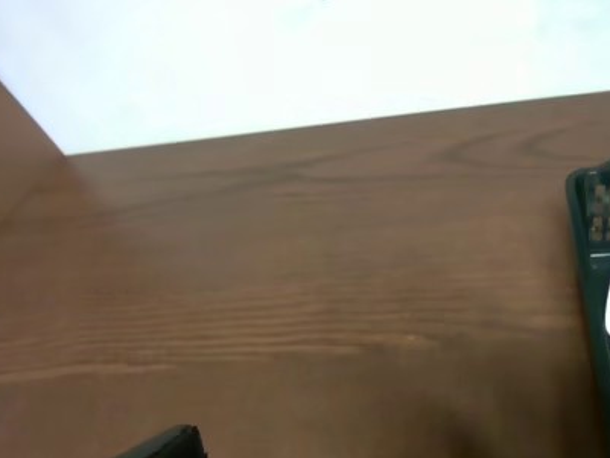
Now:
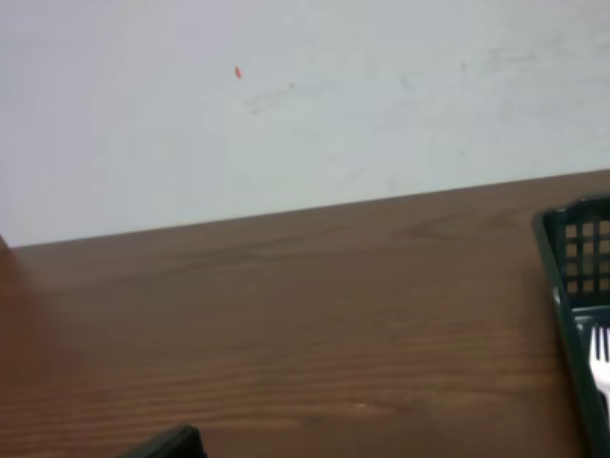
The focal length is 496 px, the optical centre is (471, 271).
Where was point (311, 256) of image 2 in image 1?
[351, 179]
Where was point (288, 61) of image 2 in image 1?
out of view
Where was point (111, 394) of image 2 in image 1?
[200, 316]
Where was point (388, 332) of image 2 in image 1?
[430, 267]
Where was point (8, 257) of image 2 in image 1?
[66, 166]
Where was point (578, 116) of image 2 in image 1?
out of view
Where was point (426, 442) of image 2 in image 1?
[467, 372]
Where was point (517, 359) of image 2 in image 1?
[543, 301]
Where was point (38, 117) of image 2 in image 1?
[73, 30]
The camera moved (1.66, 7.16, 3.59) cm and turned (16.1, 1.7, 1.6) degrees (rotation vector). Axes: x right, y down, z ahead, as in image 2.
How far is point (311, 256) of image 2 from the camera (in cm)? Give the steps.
Match in image 1: (351, 179)
Lens distortion: small
Without the rotation = (351, 179) rotated by (-16.1, -1.7, -1.6) degrees = (336, 323)
Disparity in y = 323 - 256 = 67 px
Pixels from centre = 323 - 271 = 52 px
Depth = (focal length · move down - pixels from centre · move ahead) / disparity = (496 · 7.16 - 52 · 3.59) / 67 = (3551.36 - 186.68) / 67 = 3364.68 / 67 = 50.2 cm
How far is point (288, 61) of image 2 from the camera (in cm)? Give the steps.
Match in image 1: out of view, so can't triangulate
Depth ≈ 51.4 cm
